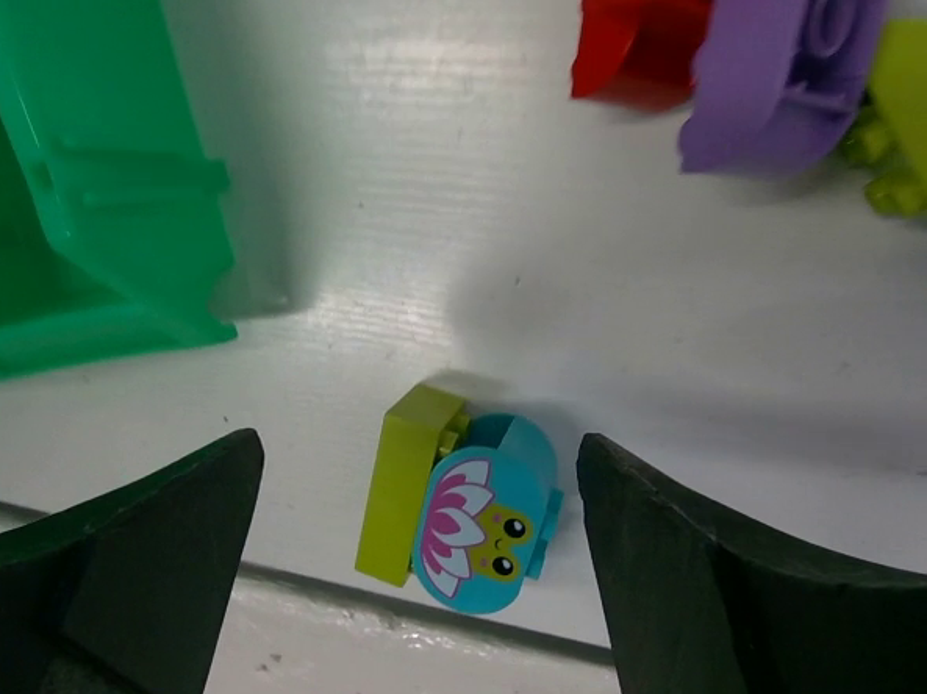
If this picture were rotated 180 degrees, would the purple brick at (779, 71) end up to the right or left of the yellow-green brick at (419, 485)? Left.
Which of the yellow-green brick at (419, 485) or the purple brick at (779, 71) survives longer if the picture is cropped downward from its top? The yellow-green brick.
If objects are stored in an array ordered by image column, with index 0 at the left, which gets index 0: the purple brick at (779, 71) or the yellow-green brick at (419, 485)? The yellow-green brick.
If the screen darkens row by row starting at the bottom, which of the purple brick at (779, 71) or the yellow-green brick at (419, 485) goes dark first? The yellow-green brick.
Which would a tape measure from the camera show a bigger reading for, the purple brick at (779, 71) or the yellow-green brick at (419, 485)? The yellow-green brick.
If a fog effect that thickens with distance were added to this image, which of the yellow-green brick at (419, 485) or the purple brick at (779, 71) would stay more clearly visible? The purple brick.
